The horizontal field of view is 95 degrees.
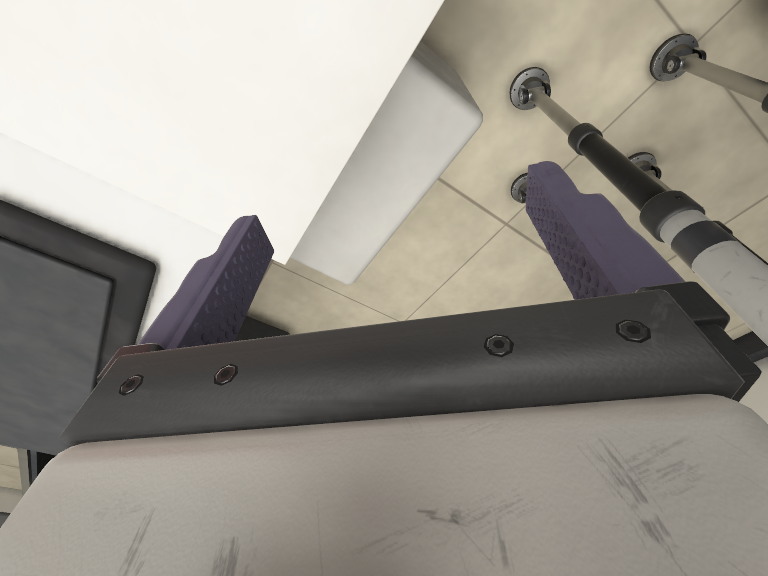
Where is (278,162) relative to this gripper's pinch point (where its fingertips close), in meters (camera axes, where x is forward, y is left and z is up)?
(0.145, 0.090, 0.072)

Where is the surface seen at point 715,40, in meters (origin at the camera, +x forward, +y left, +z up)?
(0.842, -0.788, 0.588)

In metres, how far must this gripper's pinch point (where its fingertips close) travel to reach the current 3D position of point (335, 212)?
0.634

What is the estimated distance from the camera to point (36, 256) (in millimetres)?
336

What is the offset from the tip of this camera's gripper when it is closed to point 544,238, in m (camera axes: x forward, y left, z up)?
(-0.023, -0.055, -0.014)

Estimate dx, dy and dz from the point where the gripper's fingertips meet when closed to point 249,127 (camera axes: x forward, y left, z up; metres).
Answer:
(0.126, 0.107, 0.093)

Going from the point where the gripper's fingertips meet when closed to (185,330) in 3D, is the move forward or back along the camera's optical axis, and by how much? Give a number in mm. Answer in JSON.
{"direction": "back", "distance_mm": 48}

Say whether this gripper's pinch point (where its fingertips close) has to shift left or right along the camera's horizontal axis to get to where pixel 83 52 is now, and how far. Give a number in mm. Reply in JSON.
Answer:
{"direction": "left", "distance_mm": 209}

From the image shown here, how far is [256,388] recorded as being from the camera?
0.063m

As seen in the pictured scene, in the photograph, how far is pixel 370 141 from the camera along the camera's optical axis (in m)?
0.658

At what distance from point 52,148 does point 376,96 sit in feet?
0.878

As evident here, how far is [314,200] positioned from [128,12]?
6.62 inches

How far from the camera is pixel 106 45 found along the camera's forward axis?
240 mm

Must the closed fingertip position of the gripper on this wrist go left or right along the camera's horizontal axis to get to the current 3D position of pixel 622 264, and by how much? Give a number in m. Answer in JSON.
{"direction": "right", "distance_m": 0.055}

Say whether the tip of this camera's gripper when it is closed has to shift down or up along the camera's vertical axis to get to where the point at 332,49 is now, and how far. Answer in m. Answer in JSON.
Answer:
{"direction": "up", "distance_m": 0.130}

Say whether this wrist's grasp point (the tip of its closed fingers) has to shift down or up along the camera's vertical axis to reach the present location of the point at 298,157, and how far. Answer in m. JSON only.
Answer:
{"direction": "up", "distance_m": 0.075}

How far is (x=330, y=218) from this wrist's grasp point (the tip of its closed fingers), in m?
0.644

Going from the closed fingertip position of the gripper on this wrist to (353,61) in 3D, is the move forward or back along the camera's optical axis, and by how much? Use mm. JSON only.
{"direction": "forward", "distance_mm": 95}

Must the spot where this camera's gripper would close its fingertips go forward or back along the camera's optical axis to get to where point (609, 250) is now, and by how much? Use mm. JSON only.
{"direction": "back", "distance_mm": 61}

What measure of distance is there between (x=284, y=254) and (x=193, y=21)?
191mm
